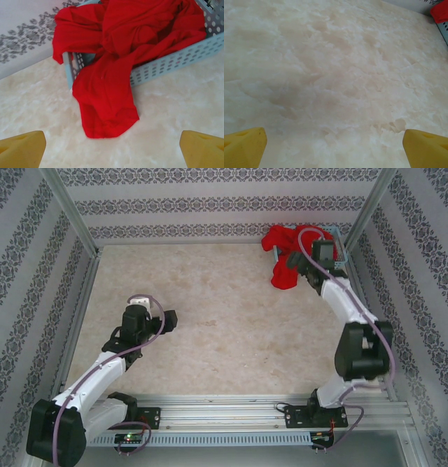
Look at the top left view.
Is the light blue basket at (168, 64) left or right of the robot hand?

right

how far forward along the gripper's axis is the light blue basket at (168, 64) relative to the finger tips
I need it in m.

~0.162 metres

